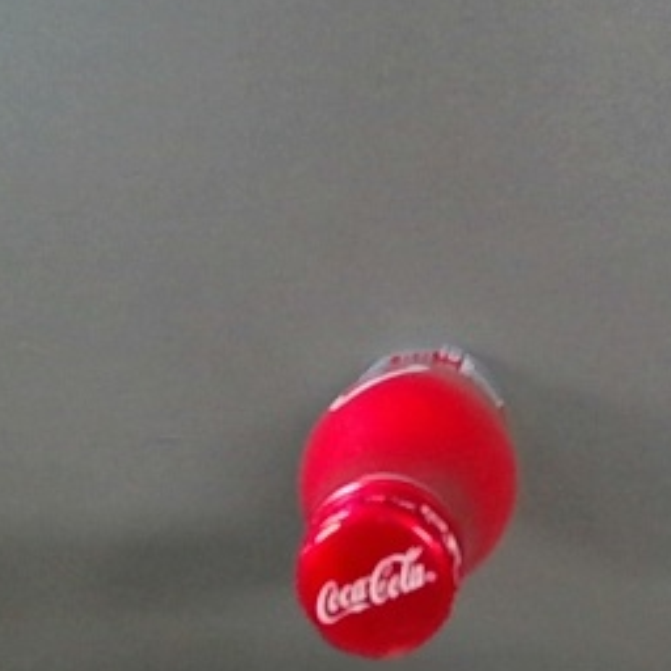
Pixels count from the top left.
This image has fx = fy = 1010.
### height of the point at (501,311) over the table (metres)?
It's 0.000m up.

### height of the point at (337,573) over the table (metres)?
It's 0.177m up.

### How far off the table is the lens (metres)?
It's 0.342m up.

